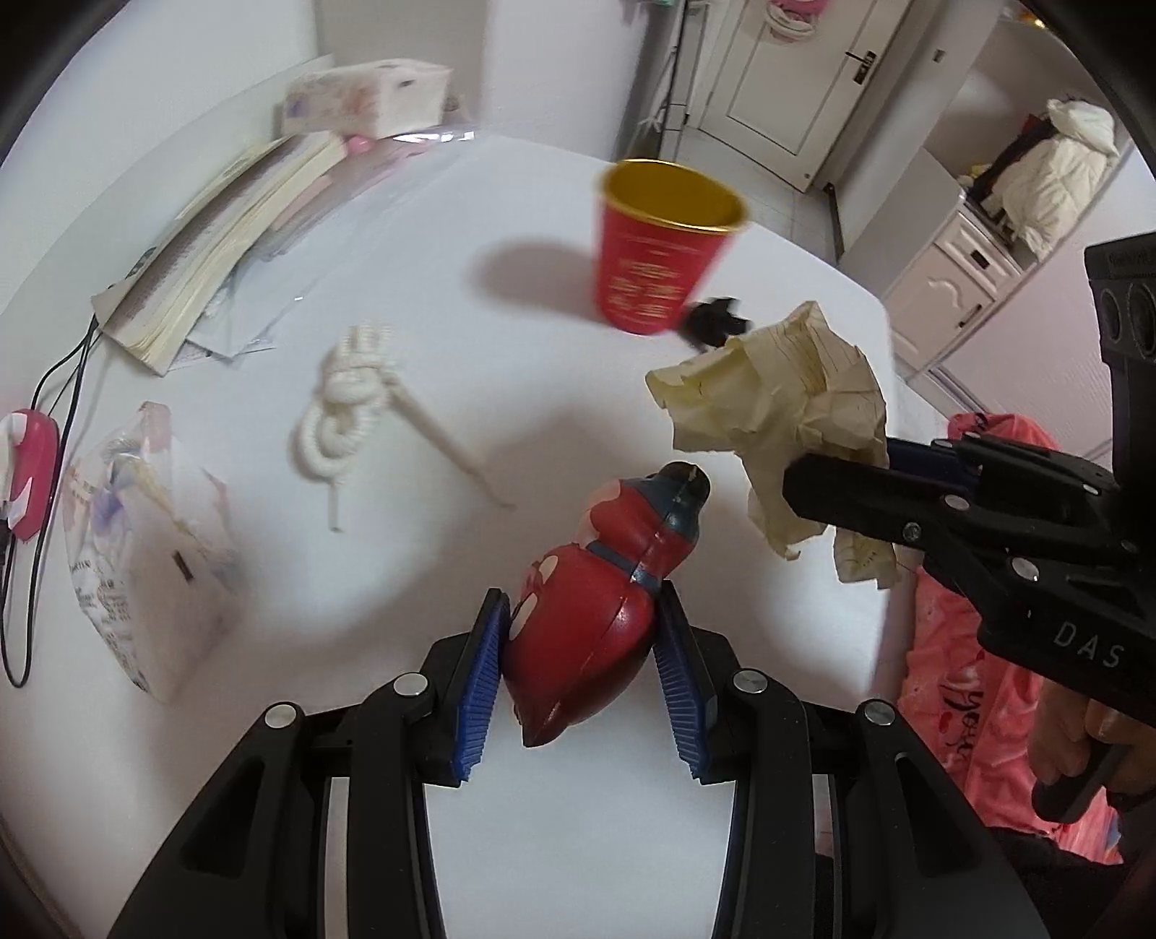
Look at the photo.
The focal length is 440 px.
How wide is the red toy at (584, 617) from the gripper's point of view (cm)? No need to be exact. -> roughly 3 centimeters
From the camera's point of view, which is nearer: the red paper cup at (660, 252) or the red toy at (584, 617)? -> The red toy is the nearer one.
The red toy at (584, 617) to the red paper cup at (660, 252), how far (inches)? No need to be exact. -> About 6 inches.
